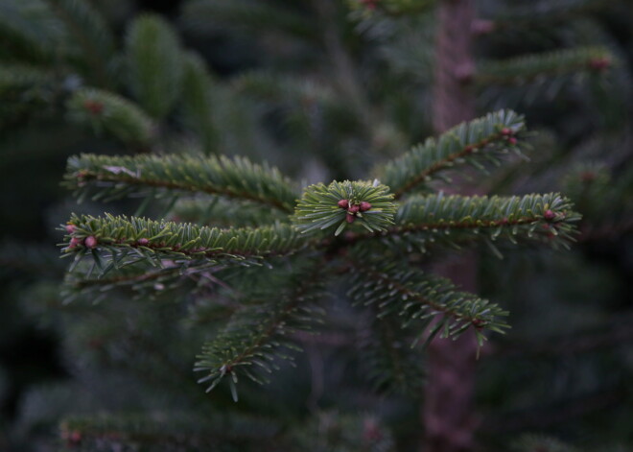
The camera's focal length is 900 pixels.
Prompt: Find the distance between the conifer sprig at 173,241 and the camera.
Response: The depth is 438 mm.

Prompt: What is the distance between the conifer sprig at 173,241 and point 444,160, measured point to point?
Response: Looks like 176 mm.

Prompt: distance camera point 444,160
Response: Roughly 527 mm.

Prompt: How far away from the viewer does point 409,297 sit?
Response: Close to 497 mm.

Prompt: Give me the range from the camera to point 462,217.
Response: I'd estimate 491 mm.

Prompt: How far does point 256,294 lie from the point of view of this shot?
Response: It's 518 mm away.

